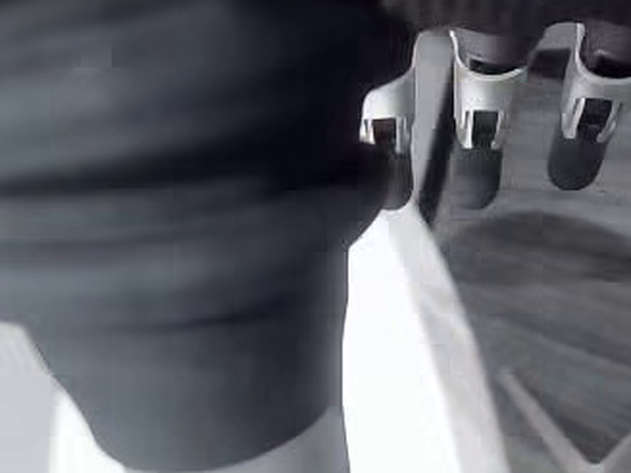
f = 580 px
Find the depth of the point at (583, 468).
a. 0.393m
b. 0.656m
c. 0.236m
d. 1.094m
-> b
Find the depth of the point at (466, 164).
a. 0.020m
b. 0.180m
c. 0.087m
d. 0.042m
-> b
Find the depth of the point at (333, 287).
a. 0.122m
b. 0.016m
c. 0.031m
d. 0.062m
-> d
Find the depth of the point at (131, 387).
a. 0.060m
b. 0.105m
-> a
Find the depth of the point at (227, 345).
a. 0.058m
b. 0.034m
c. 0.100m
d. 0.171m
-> a
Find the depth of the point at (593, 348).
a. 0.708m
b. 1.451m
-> a
